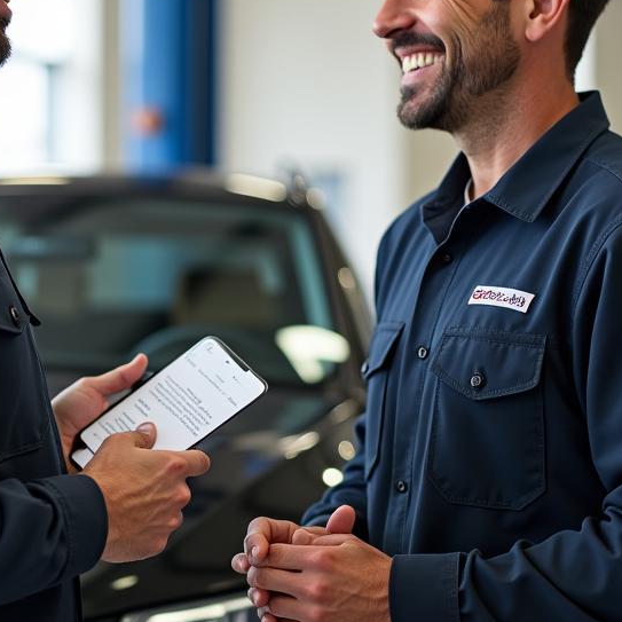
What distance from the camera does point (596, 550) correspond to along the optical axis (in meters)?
1.53

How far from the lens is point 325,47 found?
48.1 ft

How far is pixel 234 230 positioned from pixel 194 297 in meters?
0.19

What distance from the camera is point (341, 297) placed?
3449 mm

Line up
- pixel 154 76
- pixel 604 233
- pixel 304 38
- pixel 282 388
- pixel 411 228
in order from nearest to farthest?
pixel 604 233 < pixel 411 228 < pixel 282 388 < pixel 154 76 < pixel 304 38

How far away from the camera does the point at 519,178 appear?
176cm

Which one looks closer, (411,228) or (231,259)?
(411,228)

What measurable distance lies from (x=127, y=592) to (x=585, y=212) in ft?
3.16

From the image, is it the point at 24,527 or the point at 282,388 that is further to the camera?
the point at 282,388

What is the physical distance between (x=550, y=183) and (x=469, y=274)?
14 cm

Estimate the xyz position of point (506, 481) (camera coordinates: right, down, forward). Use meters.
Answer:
(0.20, 0.18, 1.66)

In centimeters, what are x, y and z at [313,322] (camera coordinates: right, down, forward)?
(0, 2, 343)

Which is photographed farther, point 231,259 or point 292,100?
point 292,100

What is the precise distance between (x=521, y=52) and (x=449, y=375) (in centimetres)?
38

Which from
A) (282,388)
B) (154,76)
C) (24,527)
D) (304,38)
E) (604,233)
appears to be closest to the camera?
(24,527)

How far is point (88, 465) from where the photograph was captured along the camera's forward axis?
1.53 m

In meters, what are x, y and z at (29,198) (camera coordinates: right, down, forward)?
(-0.65, -0.26, 3.62)

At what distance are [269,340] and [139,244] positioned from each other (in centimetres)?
46

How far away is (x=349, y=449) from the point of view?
9.09 ft

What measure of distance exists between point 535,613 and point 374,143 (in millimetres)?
12887

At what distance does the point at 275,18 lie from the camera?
15156 millimetres

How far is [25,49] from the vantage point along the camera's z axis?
1421 cm

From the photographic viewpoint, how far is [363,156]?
14409 millimetres
